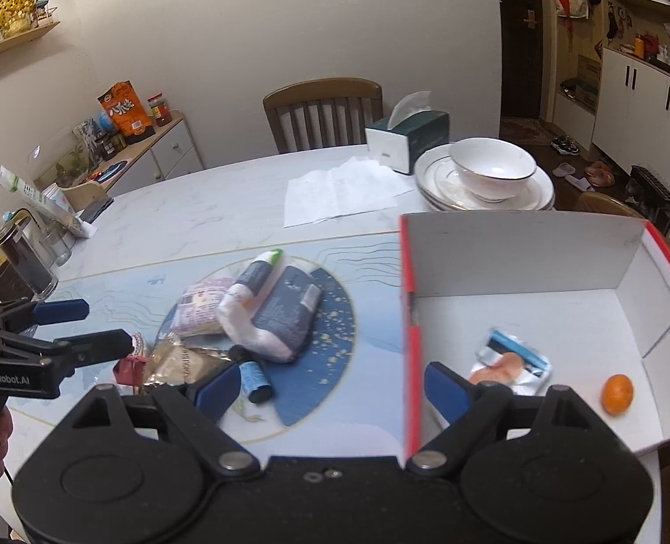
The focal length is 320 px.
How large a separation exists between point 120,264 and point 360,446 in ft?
1.655

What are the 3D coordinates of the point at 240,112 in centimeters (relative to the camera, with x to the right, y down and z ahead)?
(-38.0, -65.1, 117.8)

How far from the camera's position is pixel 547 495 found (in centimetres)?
3.7

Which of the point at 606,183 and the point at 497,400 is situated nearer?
the point at 497,400

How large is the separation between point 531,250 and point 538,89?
10.143ft

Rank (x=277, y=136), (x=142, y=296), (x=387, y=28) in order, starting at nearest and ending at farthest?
(x=142, y=296) < (x=387, y=28) < (x=277, y=136)

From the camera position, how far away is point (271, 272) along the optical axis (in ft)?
1.095

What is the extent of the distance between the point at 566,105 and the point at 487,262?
9.418ft

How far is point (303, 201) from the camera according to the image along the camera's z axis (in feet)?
1.673

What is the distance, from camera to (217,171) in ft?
2.212

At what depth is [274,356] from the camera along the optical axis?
0.966ft

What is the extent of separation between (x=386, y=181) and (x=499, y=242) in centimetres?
27.3

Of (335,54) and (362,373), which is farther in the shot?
(335,54)

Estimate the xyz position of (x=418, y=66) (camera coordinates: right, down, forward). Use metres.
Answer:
(0.311, -0.773, 1.024)

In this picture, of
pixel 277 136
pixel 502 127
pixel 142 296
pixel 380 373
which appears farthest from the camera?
pixel 502 127

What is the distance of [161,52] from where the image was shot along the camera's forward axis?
95.1 cm

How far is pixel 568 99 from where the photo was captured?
194.2 centimetres

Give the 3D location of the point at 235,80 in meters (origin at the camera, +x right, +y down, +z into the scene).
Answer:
(-0.382, -0.750, 1.078)

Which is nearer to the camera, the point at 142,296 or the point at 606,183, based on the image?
the point at 142,296

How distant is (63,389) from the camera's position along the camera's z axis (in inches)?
12.50

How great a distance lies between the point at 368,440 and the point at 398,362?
0.080 metres

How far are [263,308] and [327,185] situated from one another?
0.945ft

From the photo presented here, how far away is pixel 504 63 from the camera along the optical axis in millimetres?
2139
